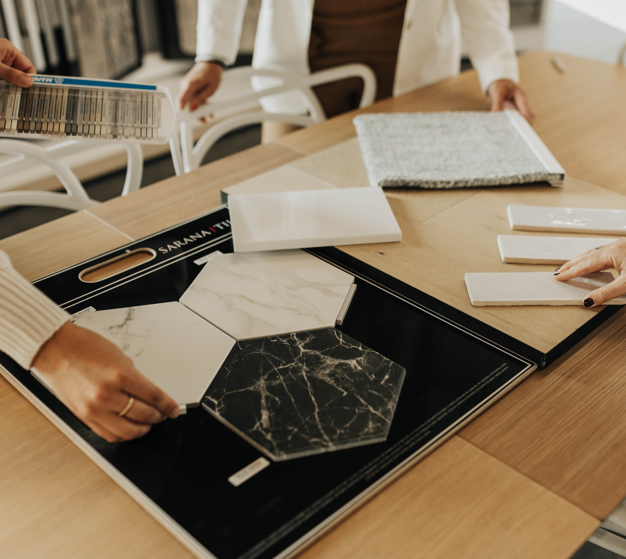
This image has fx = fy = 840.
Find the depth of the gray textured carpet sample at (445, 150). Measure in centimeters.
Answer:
137 centimeters
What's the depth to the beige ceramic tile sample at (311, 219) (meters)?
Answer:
1.19 meters
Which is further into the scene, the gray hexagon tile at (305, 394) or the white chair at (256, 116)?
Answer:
the white chair
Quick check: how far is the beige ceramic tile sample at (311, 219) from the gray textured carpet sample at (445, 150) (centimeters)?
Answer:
31 centimeters
